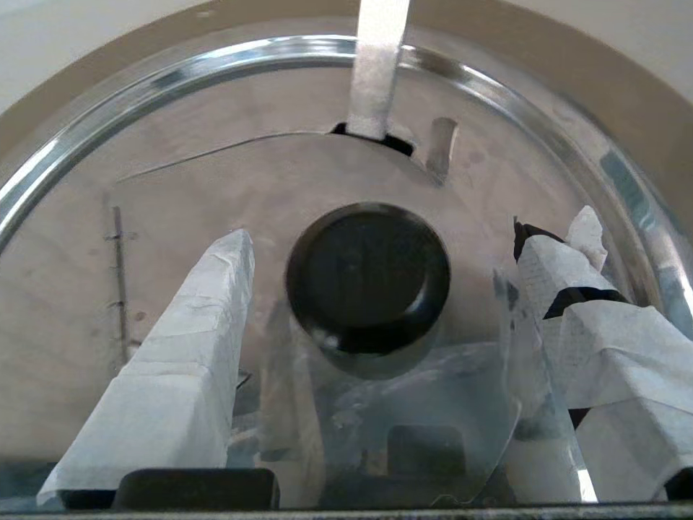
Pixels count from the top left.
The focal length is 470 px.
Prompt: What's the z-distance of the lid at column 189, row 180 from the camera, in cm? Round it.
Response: Along the camera's viewing axis, the lid at column 189, row 180 is 17 cm out.

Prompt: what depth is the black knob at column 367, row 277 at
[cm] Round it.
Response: The black knob at column 367, row 277 sits 12 cm from the camera.

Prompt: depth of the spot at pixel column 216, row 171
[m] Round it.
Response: The distance between the lens and the spot at pixel column 216, row 171 is 0.17 m.

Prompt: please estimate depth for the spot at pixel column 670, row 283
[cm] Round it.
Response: From where the picture was taken, the spot at pixel column 670, row 283 is about 12 cm away.

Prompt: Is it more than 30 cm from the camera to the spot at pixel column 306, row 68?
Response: no

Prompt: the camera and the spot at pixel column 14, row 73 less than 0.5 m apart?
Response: yes

